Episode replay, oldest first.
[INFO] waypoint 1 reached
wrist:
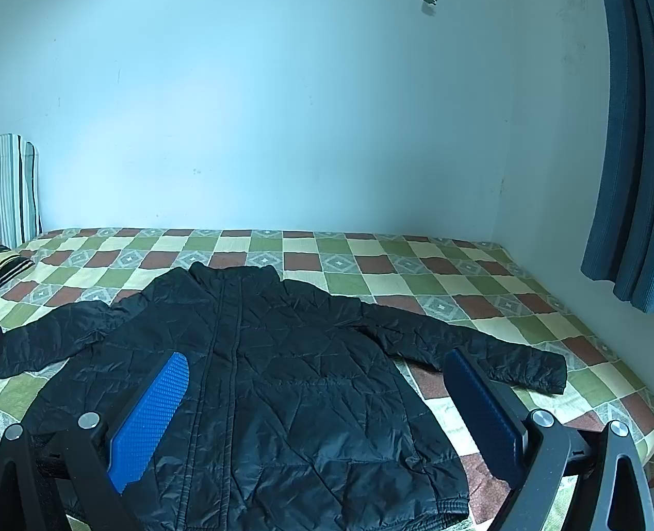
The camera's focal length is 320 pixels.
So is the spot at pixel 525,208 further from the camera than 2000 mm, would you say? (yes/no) No.
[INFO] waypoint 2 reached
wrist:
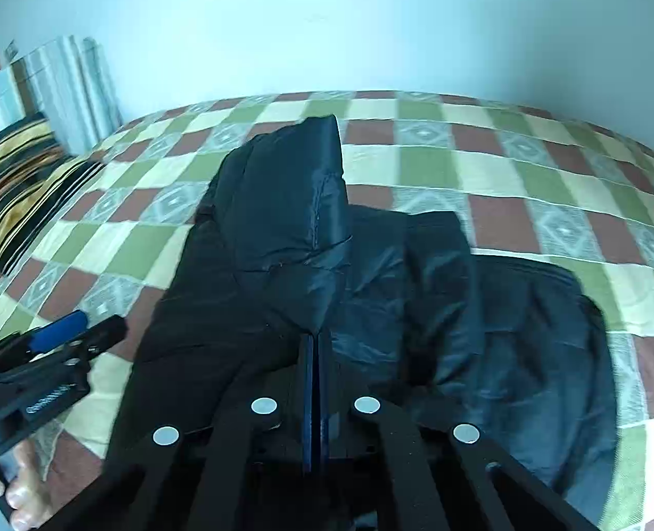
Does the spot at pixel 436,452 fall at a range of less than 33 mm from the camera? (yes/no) No.
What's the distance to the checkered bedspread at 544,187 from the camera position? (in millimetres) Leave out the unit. 404
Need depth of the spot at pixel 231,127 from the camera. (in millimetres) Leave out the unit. 640
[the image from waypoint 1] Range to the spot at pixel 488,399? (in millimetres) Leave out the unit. 80
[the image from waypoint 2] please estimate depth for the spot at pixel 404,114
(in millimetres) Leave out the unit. 580
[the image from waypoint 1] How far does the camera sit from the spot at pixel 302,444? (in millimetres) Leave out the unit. 319
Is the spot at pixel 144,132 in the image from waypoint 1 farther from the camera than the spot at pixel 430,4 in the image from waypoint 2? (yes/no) Yes.
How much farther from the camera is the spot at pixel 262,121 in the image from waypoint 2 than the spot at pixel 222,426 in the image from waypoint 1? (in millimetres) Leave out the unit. 307
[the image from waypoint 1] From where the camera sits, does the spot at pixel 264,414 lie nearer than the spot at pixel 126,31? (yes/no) Yes.
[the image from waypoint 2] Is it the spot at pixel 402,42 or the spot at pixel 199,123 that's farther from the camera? spot at pixel 199,123
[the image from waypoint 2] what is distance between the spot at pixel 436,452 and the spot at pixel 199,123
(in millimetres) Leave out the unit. 829
